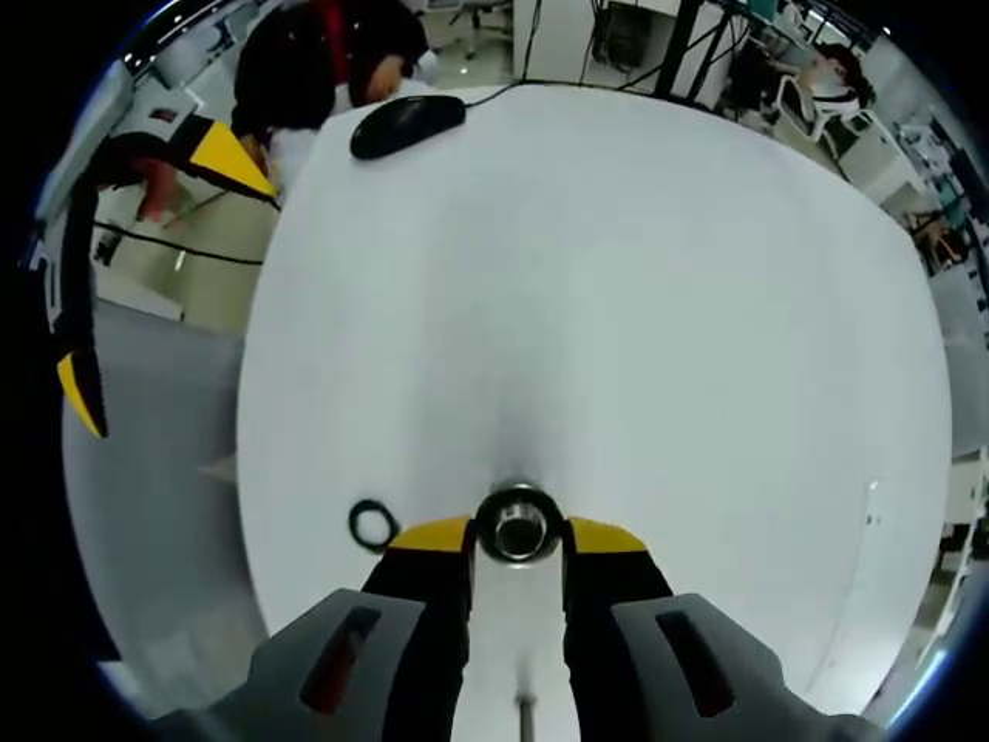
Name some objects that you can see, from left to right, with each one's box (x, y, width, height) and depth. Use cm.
1. black computer mouse: [351, 96, 116, 65]; 20.8 cm
2. black rubber ring: [474, 485, 92, 81]; 12.5 cm

